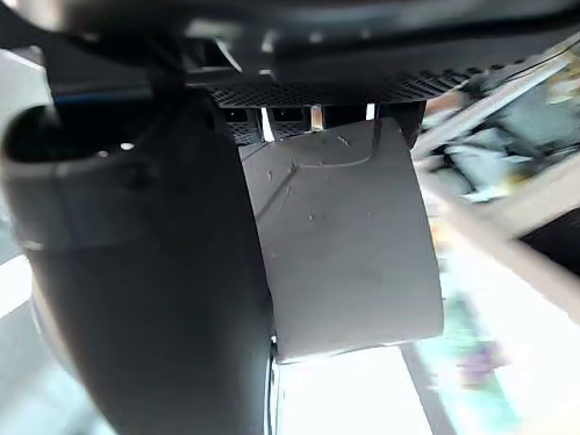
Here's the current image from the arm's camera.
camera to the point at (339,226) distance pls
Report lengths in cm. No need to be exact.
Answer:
9 cm or so.
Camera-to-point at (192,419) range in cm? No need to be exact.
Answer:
Close to 6 cm.
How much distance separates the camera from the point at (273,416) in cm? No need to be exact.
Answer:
The point at (273,416) sits about 8 cm away.
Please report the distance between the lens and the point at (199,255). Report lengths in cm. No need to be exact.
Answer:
About 5 cm from the camera.
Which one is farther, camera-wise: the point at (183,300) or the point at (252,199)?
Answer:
The point at (252,199) sits farther back.
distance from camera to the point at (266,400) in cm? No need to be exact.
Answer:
Its depth is about 7 cm.
